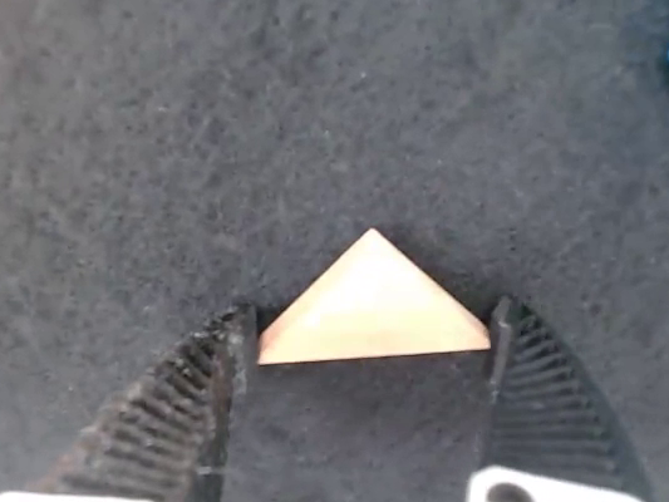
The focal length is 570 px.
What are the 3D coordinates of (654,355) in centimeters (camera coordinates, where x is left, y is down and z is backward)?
(-7.0, 2.3, -12.9)

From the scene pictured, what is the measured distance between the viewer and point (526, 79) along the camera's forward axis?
0.325ft

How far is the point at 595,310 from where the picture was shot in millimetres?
122

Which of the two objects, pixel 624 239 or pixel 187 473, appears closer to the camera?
pixel 187 473

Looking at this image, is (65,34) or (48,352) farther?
(48,352)

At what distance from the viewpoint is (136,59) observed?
92mm

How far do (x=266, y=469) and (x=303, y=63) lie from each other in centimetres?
9.4

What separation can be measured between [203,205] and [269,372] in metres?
0.041

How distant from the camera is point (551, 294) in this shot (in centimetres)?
11.9

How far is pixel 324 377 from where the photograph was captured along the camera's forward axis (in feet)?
0.410

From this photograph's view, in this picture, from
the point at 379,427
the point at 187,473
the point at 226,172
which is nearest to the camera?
the point at 187,473

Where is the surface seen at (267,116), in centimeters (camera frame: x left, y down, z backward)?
(1.2, -2.3, -9.8)

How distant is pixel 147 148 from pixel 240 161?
0.64 inches

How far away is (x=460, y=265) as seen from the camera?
115mm

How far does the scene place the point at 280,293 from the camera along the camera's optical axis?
0.114 m

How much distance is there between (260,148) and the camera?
0.101 m

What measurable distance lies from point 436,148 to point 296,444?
0.075 m

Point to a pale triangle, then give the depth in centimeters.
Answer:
[368, 301], 10.8 centimeters
